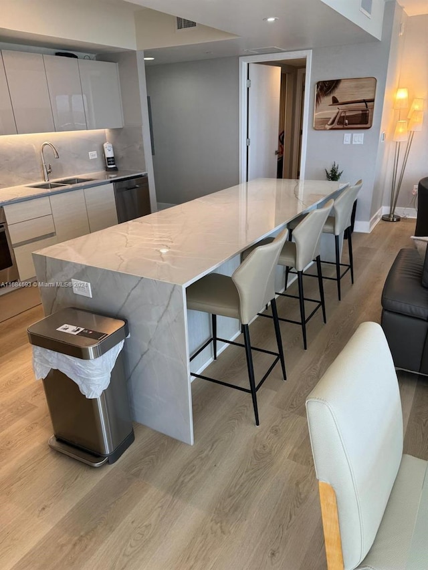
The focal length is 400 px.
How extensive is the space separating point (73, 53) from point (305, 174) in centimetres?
325

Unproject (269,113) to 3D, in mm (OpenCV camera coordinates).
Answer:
(847, -2638, 6176)

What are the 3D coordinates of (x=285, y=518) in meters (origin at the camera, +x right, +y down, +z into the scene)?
(0.30, 0.97, 1.68)

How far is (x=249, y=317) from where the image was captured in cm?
205

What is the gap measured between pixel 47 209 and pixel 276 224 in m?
2.45

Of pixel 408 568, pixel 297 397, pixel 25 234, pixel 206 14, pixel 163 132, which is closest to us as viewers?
pixel 408 568

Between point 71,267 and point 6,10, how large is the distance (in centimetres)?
274

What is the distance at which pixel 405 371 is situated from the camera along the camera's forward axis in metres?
2.57

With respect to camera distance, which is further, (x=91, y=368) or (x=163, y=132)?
(x=163, y=132)

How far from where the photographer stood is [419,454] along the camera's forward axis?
6.46 ft

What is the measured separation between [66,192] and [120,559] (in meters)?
3.42

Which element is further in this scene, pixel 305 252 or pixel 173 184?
pixel 173 184

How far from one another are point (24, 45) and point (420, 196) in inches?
179

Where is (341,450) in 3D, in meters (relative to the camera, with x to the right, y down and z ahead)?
(0.28, 0.37, 0.89)

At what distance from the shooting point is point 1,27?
10.9 ft

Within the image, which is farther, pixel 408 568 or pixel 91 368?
pixel 91 368

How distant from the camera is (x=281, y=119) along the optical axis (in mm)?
7945

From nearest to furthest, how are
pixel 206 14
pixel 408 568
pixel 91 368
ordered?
1. pixel 408 568
2. pixel 91 368
3. pixel 206 14

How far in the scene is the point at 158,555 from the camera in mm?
1545

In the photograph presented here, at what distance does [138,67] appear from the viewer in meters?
4.72

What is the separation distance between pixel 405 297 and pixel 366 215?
3415 millimetres

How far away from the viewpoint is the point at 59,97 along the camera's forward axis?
417 cm

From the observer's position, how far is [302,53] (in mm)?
5098
